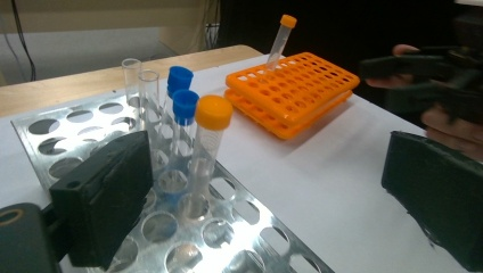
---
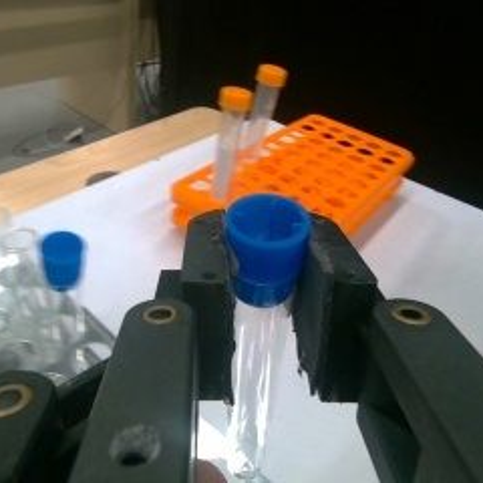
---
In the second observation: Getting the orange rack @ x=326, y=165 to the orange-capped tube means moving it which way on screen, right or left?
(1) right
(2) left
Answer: (2)
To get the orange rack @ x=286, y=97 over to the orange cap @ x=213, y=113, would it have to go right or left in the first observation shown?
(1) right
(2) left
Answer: (2)
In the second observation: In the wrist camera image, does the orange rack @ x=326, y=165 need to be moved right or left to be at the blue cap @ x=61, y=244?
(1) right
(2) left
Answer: (2)
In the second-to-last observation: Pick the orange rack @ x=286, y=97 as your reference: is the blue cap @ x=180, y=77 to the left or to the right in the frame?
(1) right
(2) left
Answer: (2)
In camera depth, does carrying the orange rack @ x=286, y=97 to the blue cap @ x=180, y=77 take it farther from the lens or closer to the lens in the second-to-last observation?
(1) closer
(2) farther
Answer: (1)
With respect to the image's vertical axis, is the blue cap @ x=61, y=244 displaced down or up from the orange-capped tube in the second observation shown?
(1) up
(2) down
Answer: (2)
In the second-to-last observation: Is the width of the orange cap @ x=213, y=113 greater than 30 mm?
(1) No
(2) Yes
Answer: (1)
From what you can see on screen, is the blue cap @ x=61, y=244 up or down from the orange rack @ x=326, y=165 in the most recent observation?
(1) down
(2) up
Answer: (1)
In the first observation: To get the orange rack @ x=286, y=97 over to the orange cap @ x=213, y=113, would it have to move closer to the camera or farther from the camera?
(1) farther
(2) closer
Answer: (2)
